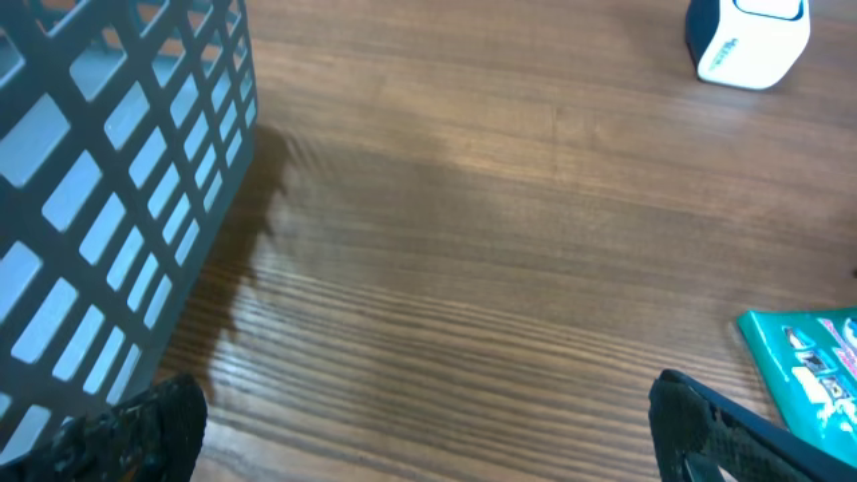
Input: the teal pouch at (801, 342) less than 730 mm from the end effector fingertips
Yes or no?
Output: Yes
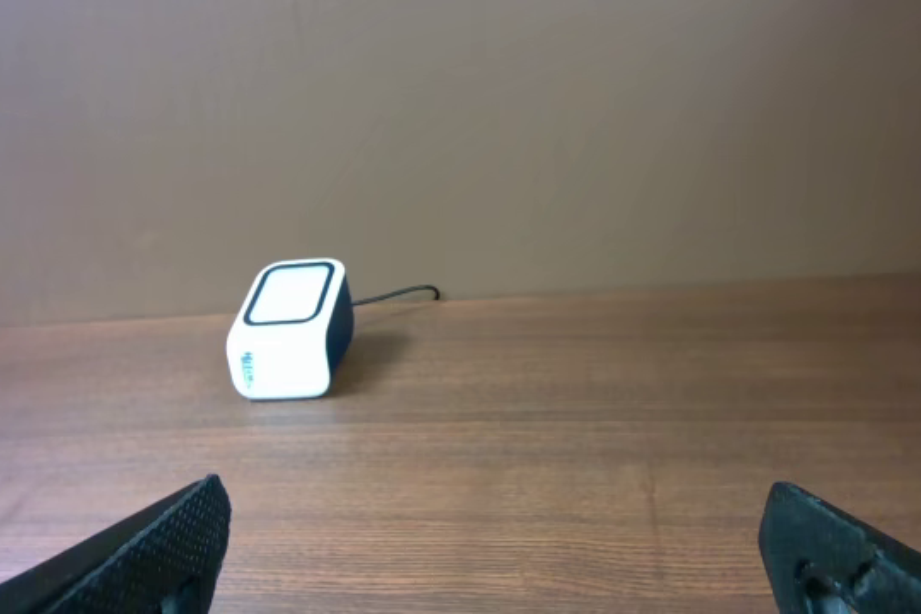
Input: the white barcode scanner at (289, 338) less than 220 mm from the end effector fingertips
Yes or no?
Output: No
